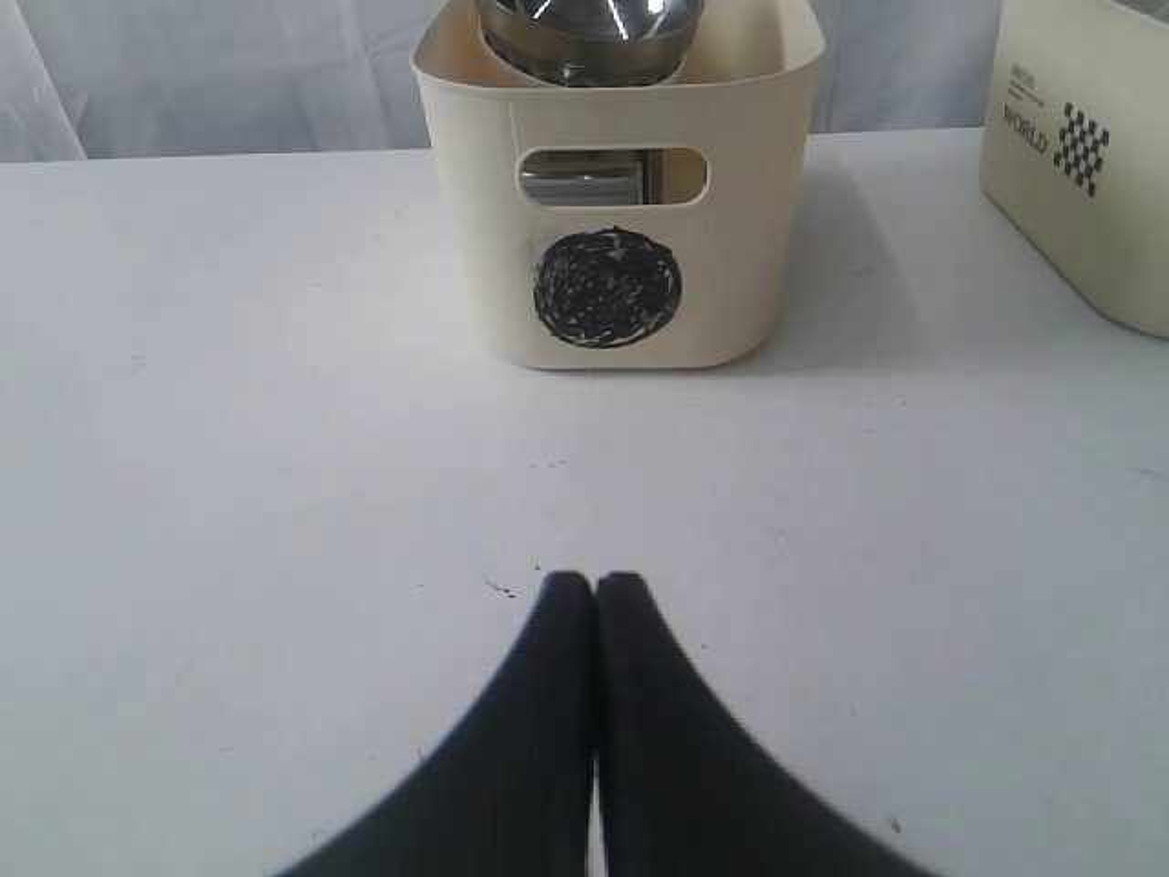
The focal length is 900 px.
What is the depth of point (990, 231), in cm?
54.7
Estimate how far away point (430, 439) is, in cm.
40.6
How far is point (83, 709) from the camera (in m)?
0.29
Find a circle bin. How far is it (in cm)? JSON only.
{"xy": [663, 284], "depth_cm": 40.5}
